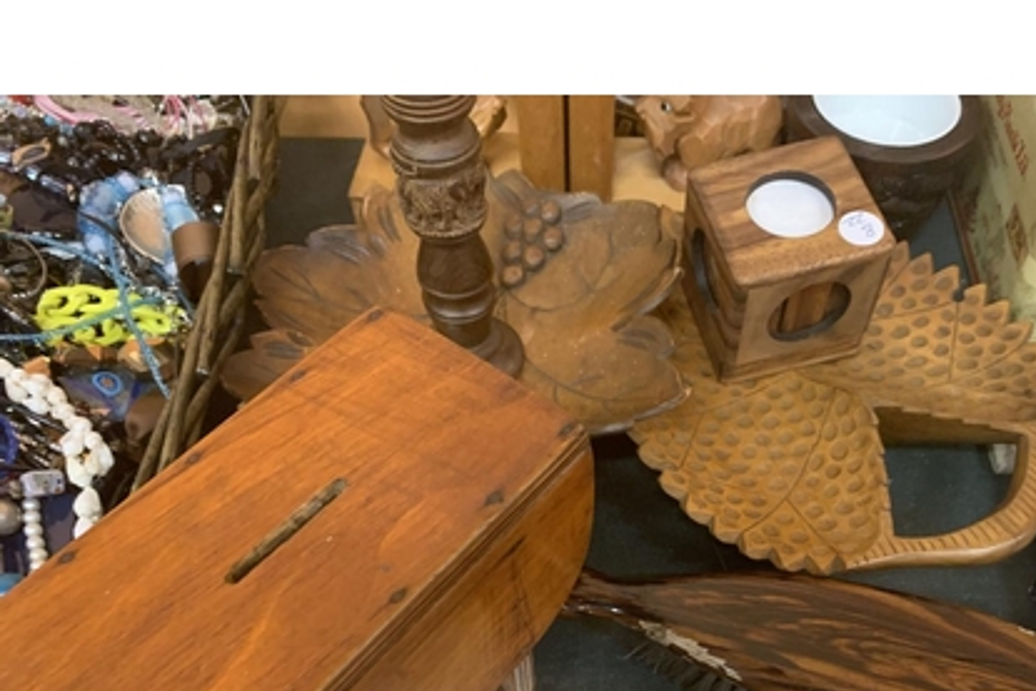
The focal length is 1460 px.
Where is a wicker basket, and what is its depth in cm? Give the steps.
Position in the image: (218, 295)
Edges: (138, 485), (278, 101)
Size in pixels = √((278 − 138)² + (485 − 101)²) = 409 px
Real size ≈ 17.2 cm
Depth = focal length × real size ÷ size in pixels = 1460 × 17.2 ÷ 409 = 61.4 cm
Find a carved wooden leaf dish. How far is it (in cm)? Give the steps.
Position in the image: (542, 308)
Edges: (258, 288), (652, 308)
Size in pixels = √((652 − 258)² + (308 − 288)²) = 395 px
Real size ≈ 17.4 cm
Depth = focal length × real size ÷ size in pixels = 1460 × 17.4 ÷ 395 = 64.3 cm
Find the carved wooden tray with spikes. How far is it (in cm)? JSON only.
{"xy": [845, 425], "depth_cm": 63.7}
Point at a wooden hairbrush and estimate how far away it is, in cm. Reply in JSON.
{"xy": [857, 664], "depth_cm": 57.7}
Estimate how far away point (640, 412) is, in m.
0.611
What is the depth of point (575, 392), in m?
0.629
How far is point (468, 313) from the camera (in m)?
0.577
